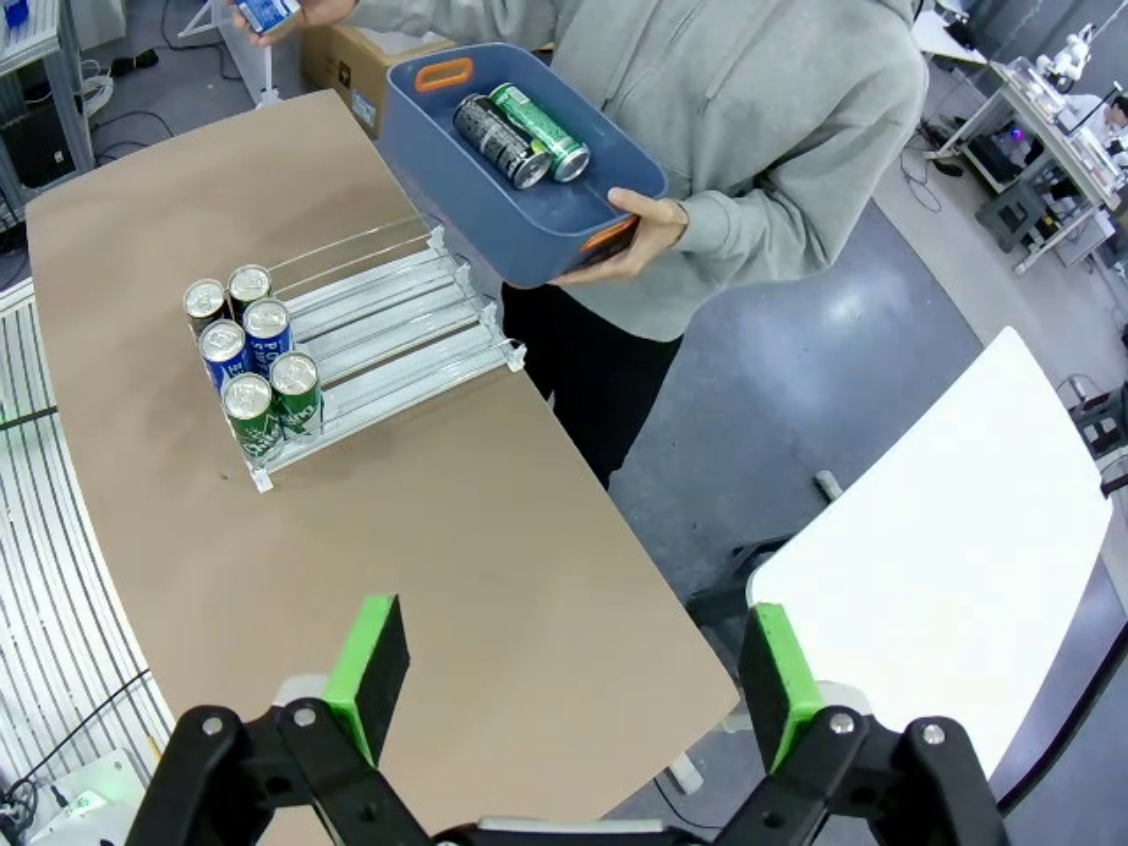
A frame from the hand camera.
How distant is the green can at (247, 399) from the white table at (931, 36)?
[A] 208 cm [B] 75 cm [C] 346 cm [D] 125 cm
C
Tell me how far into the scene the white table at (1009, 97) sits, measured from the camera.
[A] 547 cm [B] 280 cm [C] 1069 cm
B
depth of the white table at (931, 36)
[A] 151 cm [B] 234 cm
B
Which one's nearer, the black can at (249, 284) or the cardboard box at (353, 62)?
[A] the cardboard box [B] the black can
B
